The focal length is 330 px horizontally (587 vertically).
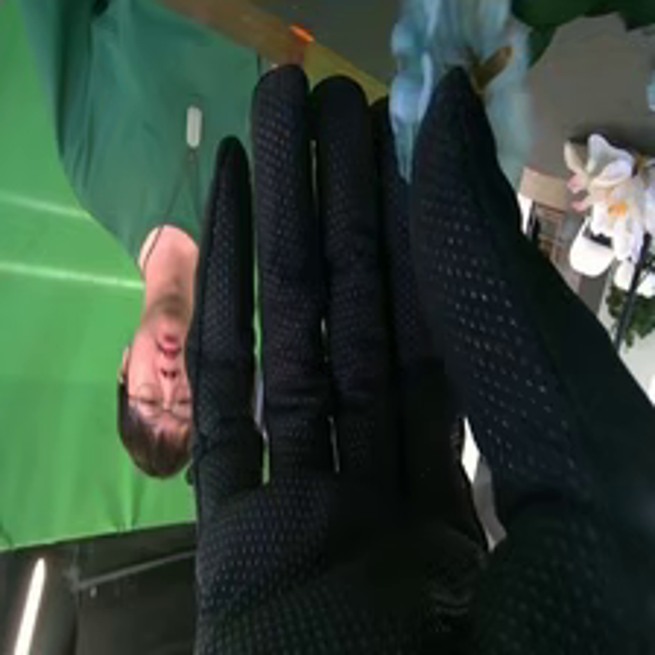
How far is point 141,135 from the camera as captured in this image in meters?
0.662

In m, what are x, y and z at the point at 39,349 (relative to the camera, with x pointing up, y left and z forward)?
(-0.045, 0.969, 1.089)

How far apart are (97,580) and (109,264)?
1921 millimetres

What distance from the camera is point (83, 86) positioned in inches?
24.88

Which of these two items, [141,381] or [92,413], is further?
[92,413]

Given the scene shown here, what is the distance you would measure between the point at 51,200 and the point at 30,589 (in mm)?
1690

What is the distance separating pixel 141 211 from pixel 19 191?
1.994ft

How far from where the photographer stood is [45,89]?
614 millimetres

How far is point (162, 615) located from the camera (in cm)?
236.0

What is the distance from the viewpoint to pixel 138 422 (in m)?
0.702

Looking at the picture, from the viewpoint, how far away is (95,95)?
63.6 cm

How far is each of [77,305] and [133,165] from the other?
0.664 metres

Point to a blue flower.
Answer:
(425, 57)

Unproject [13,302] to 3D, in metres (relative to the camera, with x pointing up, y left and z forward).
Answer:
(0.040, 0.995, 1.027)

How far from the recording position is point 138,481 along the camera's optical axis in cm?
134.0

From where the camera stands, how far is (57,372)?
44.45 inches

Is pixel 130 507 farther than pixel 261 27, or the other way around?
pixel 130 507

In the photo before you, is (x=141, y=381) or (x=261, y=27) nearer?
(x=261, y=27)
